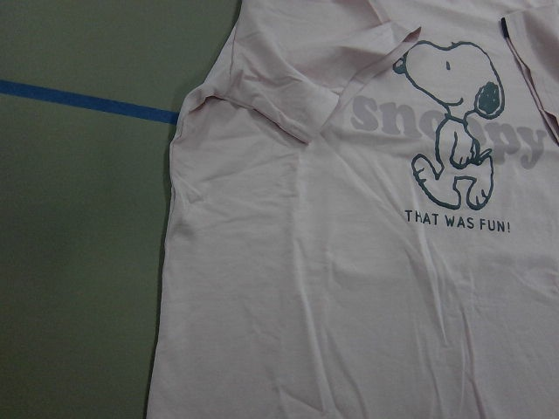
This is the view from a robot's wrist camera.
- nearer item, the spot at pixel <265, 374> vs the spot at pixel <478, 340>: the spot at pixel <265, 374>
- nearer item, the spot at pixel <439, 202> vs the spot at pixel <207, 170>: the spot at pixel <207, 170>
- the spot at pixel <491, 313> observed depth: 355 mm
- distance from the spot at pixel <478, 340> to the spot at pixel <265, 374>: 187 mm
